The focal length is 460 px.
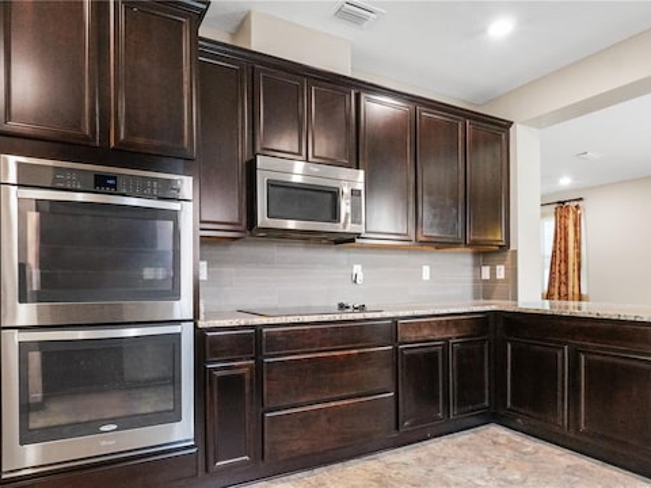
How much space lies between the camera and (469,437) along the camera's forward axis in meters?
3.10

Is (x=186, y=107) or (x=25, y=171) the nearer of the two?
(x=25, y=171)

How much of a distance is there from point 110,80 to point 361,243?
1.88 m

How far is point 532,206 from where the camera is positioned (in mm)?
4028

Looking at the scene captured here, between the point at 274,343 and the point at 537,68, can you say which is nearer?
the point at 274,343

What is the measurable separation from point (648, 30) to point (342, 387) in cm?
294

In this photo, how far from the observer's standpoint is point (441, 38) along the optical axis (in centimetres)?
311

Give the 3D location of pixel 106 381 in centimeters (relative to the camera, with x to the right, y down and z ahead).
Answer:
(-96, 60, 200)

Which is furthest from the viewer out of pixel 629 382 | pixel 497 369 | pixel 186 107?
pixel 497 369

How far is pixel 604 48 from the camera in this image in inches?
128

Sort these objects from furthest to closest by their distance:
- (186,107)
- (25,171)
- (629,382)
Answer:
(629,382)
(186,107)
(25,171)

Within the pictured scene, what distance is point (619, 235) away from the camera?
24.5 ft

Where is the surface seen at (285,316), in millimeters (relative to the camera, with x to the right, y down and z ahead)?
(-218, 392, 2496)

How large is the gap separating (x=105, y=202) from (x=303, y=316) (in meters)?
1.14

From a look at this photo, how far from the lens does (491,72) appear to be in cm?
362

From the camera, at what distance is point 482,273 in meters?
4.22

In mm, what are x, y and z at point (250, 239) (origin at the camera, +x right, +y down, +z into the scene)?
(-497, -31, 3026)

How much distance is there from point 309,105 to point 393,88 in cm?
100

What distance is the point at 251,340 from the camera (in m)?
2.36

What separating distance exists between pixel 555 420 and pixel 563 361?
0.39 metres

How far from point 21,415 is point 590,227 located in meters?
8.35

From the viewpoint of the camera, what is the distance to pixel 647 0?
2685 millimetres

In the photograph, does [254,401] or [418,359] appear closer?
[254,401]
